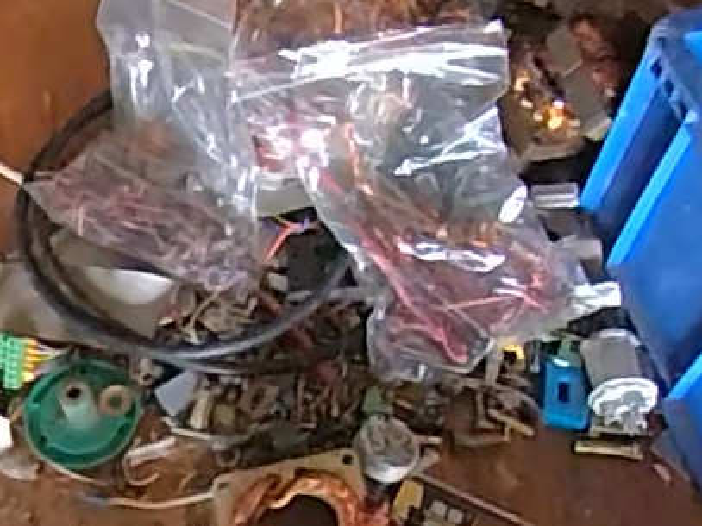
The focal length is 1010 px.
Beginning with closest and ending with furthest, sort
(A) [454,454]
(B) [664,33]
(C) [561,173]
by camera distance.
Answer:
(B) [664,33], (A) [454,454], (C) [561,173]

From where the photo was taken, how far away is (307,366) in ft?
2.08

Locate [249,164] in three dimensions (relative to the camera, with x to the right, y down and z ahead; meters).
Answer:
(-0.065, -0.062, 0.636)

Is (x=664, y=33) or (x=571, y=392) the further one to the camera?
(x=571, y=392)

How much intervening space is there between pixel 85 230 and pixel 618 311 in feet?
1.13

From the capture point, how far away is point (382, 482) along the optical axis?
1.896 feet

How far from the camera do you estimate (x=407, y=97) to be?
0.64 m

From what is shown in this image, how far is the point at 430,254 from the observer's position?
0.60m

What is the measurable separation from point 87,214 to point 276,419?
178mm

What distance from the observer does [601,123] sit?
2.046 feet

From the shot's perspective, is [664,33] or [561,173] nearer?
[664,33]

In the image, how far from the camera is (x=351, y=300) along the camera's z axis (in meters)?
0.64

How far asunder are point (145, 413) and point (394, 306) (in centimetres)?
16.6

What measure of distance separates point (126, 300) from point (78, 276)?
1.42 inches

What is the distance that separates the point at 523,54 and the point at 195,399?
12.12 inches

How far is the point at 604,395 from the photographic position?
0.61m

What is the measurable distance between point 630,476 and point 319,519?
0.616ft

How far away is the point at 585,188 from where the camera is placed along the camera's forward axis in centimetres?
66.2

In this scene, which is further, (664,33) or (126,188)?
(126,188)

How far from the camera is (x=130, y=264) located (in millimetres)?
630

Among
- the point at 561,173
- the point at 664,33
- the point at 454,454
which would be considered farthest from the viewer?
the point at 561,173

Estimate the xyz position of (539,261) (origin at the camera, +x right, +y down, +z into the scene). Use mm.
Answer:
(114, -1, 624)

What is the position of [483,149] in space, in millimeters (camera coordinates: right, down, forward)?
(81, -70, 623)
